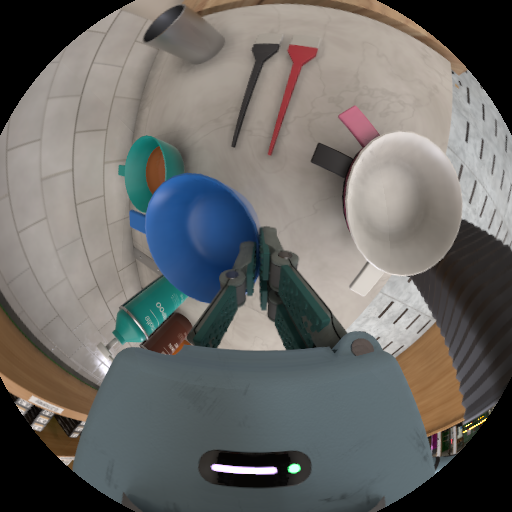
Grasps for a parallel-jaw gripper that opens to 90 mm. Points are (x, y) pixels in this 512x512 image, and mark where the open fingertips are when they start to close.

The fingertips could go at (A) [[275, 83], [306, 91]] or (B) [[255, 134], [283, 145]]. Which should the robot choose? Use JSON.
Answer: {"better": "A", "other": "off_balance"}

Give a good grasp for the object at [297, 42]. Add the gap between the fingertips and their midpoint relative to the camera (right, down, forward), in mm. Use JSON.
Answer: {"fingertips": [[278, 83], [303, 87]], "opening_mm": 35, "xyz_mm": [45, -221, 138]}

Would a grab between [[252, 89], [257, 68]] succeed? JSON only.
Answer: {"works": false, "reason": "too_narrow"}

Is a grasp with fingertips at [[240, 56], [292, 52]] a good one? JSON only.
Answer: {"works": false, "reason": "blocked"}

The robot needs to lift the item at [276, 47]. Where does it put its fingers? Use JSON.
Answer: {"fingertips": [[239, 70], [276, 72]]}

